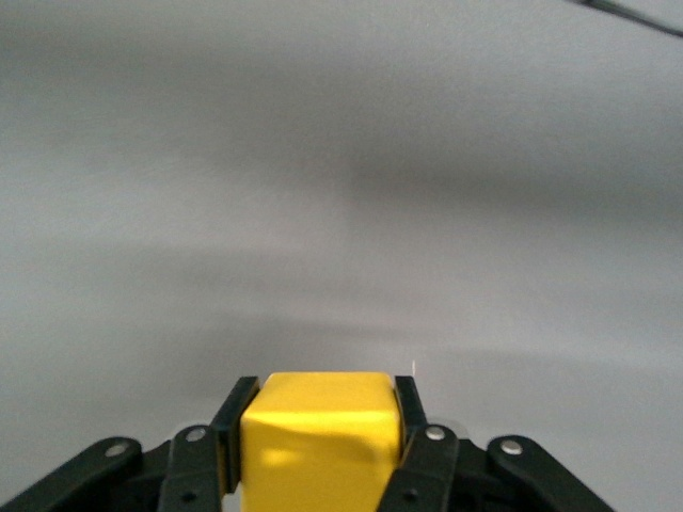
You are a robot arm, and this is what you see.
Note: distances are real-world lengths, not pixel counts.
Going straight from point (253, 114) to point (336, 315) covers 155mm.
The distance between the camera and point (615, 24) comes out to 280mm.
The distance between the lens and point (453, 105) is 286mm.
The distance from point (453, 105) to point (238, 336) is 226mm.
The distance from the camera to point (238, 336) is 306mm.
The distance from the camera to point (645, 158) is 286mm.
